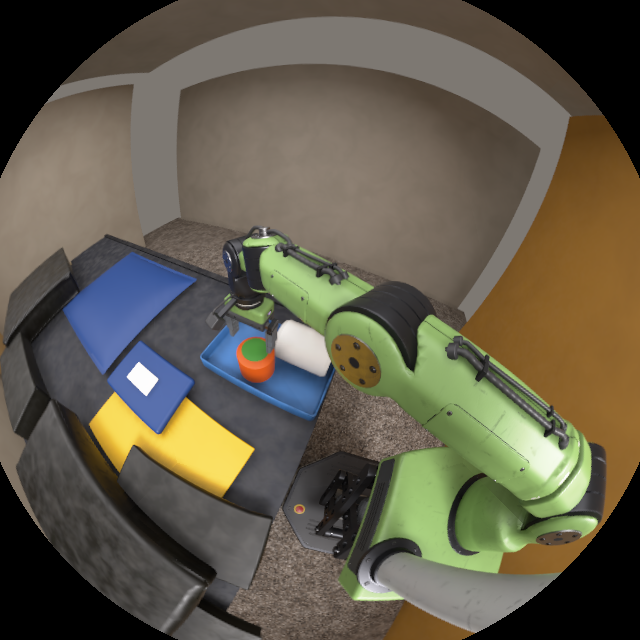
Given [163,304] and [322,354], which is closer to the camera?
[322,354]

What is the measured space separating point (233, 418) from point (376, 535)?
0.41 meters

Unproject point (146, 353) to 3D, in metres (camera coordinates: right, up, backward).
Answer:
(-0.501, -0.097, -0.460)

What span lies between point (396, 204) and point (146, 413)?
7.746ft

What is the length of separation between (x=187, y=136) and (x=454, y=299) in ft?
14.14

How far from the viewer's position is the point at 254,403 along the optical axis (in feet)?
1.60

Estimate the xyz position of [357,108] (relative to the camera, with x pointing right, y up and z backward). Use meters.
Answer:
(0.355, 2.005, -1.256)

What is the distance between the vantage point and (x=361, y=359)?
0.515 feet

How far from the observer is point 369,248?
2.27 metres

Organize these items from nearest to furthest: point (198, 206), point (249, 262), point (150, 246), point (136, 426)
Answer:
point (249, 262) → point (136, 426) → point (150, 246) → point (198, 206)

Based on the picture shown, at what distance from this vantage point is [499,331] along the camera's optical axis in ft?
3.47

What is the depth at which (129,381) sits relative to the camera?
0.39 meters

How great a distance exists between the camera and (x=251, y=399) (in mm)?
493

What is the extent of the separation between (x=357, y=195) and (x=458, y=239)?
1.17 m

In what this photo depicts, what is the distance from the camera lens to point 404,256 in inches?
85.52

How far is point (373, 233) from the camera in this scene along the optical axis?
2.13 metres

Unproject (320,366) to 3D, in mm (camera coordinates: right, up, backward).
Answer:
(1, -113, -503)

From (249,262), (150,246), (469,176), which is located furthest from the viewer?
(150,246)

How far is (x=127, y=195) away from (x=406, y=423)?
12.093 feet

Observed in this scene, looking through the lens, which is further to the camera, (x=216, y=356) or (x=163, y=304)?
(x=163, y=304)

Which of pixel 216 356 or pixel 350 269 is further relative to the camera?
pixel 350 269

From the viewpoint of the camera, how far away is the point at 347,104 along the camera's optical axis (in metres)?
1.25

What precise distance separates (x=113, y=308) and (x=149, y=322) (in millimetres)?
197
